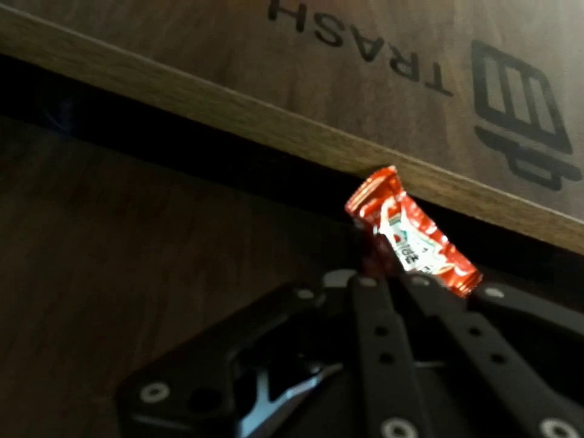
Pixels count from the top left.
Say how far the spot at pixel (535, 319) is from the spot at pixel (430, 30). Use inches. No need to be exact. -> about 6 inches
